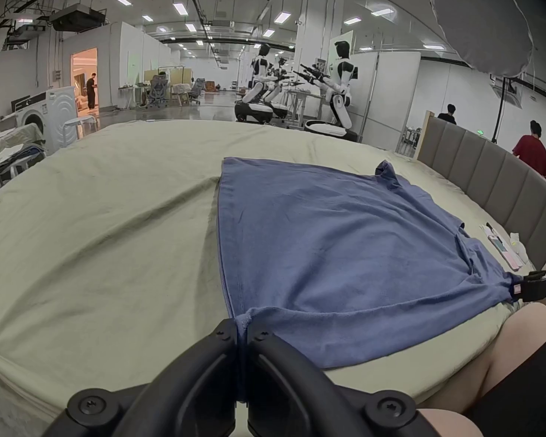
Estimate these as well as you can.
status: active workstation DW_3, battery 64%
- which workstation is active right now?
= DW_3
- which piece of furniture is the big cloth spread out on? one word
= bed
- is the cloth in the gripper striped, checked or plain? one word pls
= plain
- Which of the spot at pixel x=316, y=124 and the spot at pixel x=223, y=220 is at the front, depth-wise?
= spot at pixel x=223, y=220
- Which one is deeper in the image, the spot at x=330, y=244 or the spot at pixel x=270, y=72?
= spot at pixel x=270, y=72
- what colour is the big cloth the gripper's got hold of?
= blue
